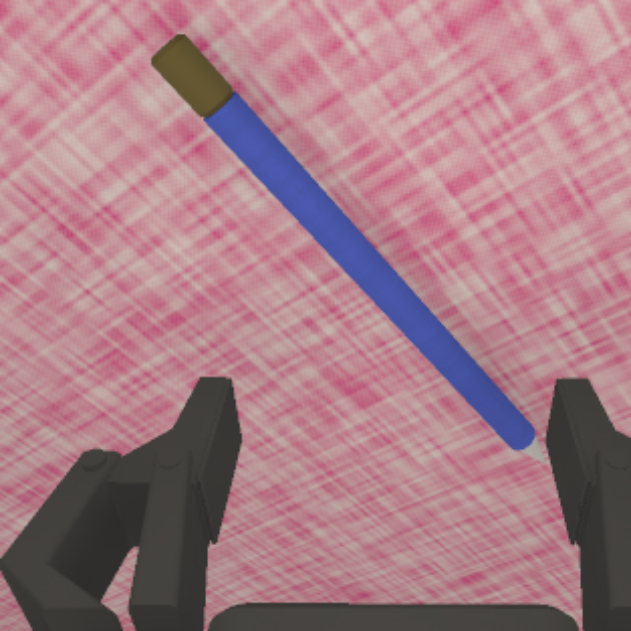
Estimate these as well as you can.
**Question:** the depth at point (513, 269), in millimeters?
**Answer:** ~157 millimeters

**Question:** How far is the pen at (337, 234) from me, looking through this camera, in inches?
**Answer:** ~5.8 inches

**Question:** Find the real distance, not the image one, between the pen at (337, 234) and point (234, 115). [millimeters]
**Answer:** ~34 millimeters

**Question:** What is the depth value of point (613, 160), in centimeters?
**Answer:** ~13.5 centimeters

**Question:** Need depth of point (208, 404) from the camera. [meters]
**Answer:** ~0.152 meters

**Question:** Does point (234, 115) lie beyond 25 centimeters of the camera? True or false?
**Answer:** false

